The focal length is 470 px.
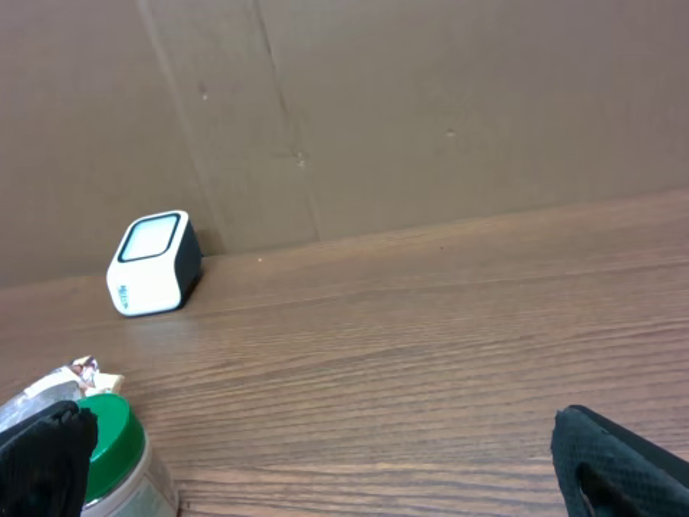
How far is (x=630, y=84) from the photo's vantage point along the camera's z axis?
1.681 feet

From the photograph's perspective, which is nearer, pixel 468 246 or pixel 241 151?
pixel 468 246

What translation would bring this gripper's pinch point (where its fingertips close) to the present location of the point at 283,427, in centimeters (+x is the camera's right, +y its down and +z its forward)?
(-4.4, 9.4, 25.8)

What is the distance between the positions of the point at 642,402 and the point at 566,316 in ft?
0.335

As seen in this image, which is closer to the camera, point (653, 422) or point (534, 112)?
point (653, 422)

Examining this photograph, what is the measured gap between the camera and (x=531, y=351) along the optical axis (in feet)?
1.207

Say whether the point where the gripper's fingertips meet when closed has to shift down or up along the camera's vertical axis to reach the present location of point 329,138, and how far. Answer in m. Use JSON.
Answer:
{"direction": "up", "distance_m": 0.187}

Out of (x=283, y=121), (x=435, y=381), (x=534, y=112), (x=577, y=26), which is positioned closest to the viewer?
(x=435, y=381)

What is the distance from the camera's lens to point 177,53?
566 mm

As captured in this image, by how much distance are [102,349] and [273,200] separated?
0.283 m

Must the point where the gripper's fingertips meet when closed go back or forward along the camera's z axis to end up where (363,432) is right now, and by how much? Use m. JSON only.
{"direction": "forward", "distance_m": 0.236}

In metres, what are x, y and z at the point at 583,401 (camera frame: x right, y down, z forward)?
(0.160, 0.096, 0.315)

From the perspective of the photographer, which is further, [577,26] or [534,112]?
[534,112]

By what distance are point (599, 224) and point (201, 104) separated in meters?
0.500

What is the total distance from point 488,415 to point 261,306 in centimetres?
28.3

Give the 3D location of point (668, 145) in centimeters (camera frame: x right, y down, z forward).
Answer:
(36.9, -12.9, 53.6)

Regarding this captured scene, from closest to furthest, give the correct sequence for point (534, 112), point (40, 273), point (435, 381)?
point (435, 381), point (534, 112), point (40, 273)

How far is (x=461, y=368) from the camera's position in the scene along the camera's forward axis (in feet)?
1.208

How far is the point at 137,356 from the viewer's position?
0.485 m

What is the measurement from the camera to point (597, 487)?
8.2 centimetres

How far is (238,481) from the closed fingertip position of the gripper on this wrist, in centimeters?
26.0

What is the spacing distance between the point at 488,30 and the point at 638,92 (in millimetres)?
178

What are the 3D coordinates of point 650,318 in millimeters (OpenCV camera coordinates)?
(242, 47, 372)

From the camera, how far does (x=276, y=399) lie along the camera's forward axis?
381mm

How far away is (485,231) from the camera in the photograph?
1.864 feet

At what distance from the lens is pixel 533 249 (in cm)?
50.8

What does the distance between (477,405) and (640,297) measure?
0.599 feet
